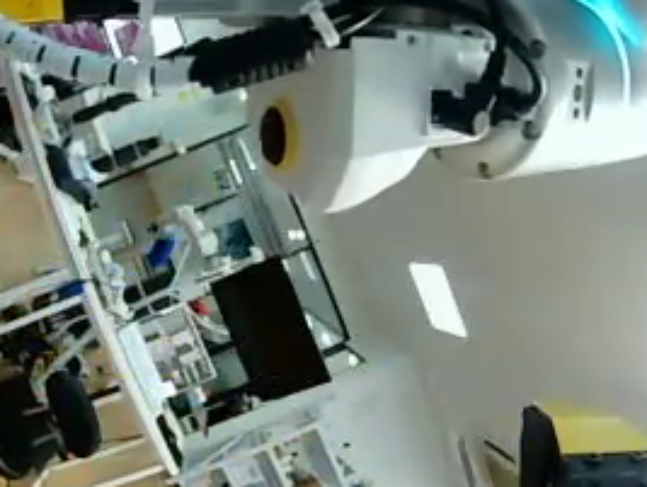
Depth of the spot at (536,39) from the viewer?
0.6 feet.
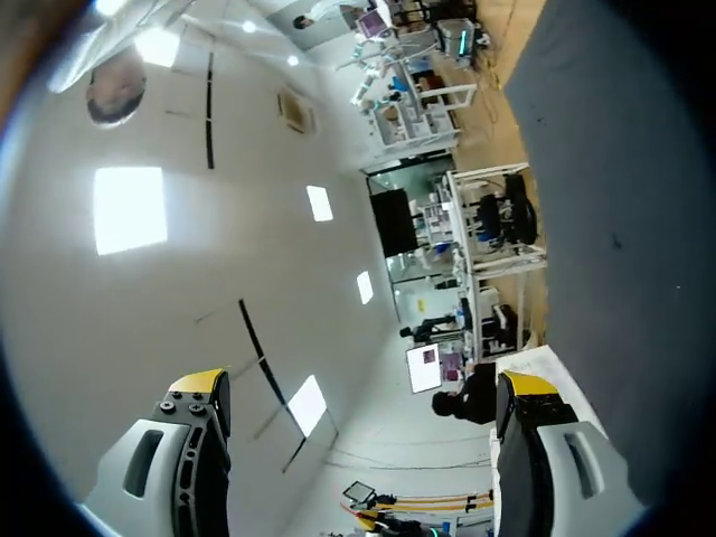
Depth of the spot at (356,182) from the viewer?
18.3 feet.
